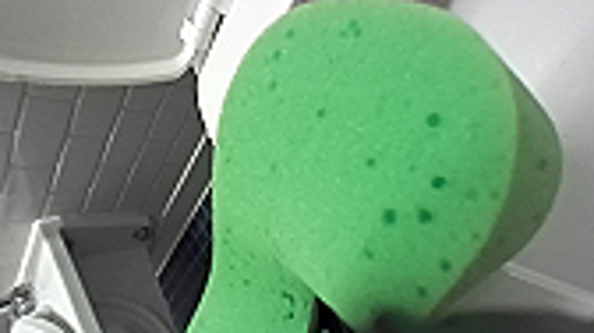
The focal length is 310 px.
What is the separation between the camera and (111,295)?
0.731 metres

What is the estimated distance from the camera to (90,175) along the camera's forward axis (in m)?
0.667

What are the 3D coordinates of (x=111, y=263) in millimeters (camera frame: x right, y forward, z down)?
(-465, 806, 248)

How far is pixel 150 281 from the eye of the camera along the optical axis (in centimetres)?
83.2

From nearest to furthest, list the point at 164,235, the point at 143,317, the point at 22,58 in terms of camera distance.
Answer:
the point at 22,58 → the point at 143,317 → the point at 164,235

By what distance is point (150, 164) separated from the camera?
2.454 ft

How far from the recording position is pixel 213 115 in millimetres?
300

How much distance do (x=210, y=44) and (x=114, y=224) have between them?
653 millimetres

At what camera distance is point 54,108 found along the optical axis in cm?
53.4

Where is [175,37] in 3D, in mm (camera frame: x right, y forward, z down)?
(-107, 291, -125)

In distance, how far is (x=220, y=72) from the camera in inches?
11.33

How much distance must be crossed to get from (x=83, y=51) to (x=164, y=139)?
0.476 metres

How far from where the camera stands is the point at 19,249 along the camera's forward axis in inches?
27.31

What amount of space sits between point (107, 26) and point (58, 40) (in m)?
0.040

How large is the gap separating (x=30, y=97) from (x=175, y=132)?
0.279 m

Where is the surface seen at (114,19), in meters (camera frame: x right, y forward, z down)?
(-0.149, 0.263, -0.128)

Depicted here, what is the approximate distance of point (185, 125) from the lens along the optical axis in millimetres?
736

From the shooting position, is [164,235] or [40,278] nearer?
[40,278]

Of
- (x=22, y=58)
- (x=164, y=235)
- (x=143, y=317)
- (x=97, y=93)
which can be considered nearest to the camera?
(x=22, y=58)

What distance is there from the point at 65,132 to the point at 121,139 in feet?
0.341

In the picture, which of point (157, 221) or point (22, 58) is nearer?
point (22, 58)

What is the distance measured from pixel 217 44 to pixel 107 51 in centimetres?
9.6

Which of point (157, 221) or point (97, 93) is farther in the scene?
point (157, 221)
